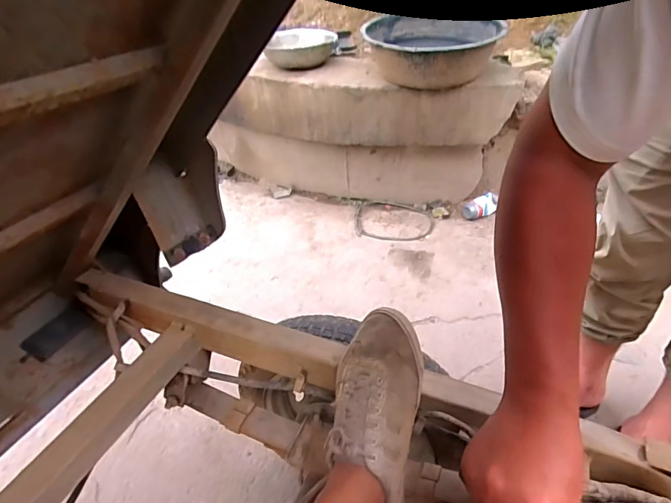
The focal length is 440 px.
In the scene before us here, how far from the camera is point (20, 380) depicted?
2.353 feet

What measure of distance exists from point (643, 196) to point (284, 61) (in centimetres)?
120.0

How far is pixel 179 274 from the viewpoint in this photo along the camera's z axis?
4.837ft

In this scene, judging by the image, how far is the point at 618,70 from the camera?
31.1 centimetres

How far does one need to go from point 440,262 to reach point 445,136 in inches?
16.30

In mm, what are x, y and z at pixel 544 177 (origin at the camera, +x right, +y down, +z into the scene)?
(187, -66, 381)

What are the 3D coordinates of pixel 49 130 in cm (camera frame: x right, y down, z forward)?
(-26.8, -11.4, 44.5)

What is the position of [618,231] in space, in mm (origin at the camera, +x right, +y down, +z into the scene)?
(459, -33, 679)

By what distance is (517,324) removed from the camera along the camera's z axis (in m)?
0.39

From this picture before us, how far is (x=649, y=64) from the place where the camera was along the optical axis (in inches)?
11.56

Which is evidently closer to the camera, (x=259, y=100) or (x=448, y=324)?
(x=448, y=324)

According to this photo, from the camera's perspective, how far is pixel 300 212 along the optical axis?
5.782 feet

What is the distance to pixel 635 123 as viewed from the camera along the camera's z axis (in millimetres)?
325

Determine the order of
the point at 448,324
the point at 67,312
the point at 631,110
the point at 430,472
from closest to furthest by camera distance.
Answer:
the point at 631,110, the point at 430,472, the point at 67,312, the point at 448,324

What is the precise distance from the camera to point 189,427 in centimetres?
106.3

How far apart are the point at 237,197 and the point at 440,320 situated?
1062 mm

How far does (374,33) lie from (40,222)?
122.8 cm

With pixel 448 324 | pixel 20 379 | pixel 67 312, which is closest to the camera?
pixel 20 379

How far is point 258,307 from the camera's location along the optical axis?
53.66 inches

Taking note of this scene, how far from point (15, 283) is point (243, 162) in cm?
133.9

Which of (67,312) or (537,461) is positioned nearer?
(537,461)

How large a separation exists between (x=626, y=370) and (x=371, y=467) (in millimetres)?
920

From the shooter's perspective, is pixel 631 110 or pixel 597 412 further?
pixel 597 412
